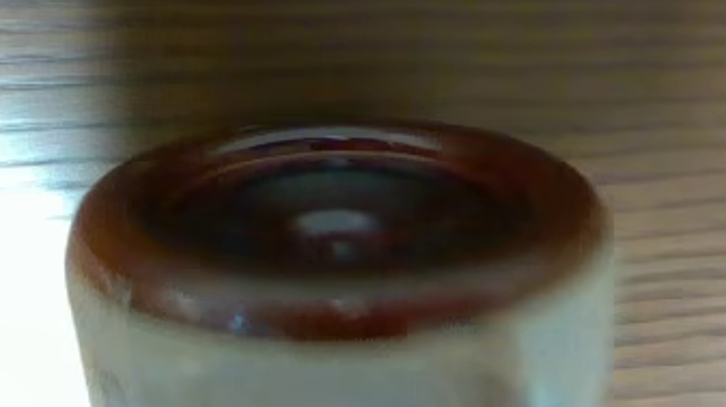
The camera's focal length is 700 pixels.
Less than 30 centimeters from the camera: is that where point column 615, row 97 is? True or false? True.
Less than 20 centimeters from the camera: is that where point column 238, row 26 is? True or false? True.
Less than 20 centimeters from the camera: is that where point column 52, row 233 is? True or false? True.
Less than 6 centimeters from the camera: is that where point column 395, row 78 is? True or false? False.
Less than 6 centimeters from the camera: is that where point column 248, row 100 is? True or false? False.
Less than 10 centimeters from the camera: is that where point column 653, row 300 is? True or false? False.
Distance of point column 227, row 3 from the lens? 10.9 centimeters.
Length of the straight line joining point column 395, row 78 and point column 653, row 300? 7.4 centimeters.
